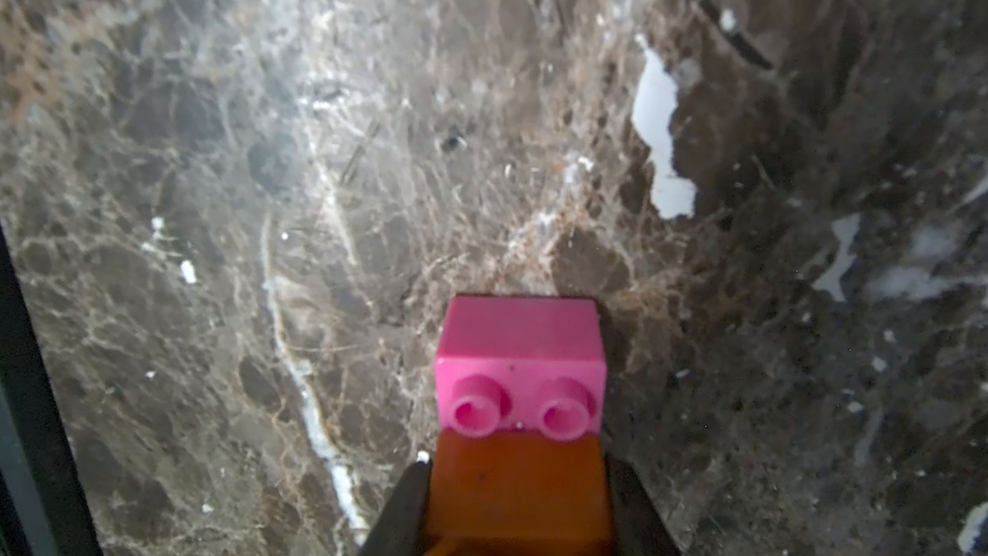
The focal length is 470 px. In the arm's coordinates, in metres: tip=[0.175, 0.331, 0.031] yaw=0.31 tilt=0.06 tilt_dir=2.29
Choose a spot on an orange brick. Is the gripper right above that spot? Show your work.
Orange brick: at (514, 482)
Going straight down, the gripper lands at: (512, 486)
Offset right in the picture ≈ 0.000 m
Offset up in the picture ≈ 0.013 m
Picture right, in the arm's axes = (cos(yaw), sin(yaw)) = (cos(0.31), sin(0.31)) = (0.952, 0.305)
Picture up, in the arm's axes = (-sin(yaw), cos(yaw)) = (-0.305, 0.952)
Move = offset right · picture right + offset up · picture up = 0.000 · (0.952, 0.305) + 0.013 · (-0.305, 0.952) = (-0.004, 0.012) m
New position = tip + move = (0.175, 0.331) + (-0.004, 0.012) = (0.171, 0.343) m
Distance to move = √((-0.004)² + 0.012²) = 0.013 m
Lined up (within 0.02 m)? 0.013 < 0.02, so yes
